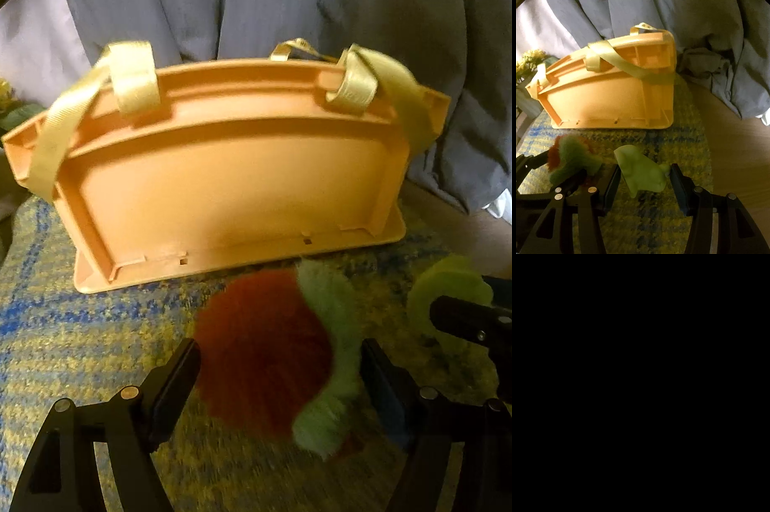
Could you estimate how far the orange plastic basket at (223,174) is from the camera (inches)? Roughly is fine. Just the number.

6

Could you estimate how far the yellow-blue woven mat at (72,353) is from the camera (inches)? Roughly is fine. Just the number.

5

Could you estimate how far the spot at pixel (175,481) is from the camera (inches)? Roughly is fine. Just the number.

3

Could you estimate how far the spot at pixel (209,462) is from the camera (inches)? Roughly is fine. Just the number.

4

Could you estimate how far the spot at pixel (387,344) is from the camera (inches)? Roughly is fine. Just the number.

6

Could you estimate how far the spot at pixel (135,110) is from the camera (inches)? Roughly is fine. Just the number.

4

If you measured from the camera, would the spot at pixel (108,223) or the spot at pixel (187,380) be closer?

spot at pixel (187,380)

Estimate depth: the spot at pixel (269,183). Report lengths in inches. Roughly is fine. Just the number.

6

